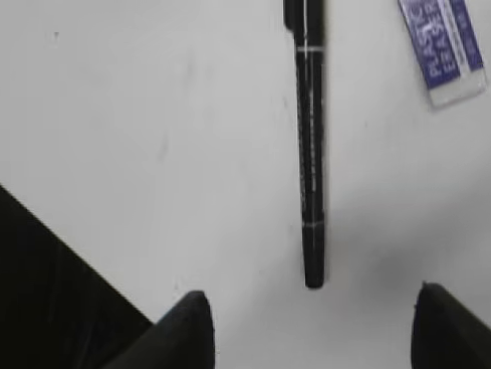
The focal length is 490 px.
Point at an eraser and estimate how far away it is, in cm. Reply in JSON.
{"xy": [444, 45], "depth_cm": 16.1}
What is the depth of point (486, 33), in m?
0.167
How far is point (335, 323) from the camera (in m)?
0.208
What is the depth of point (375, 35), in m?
0.172
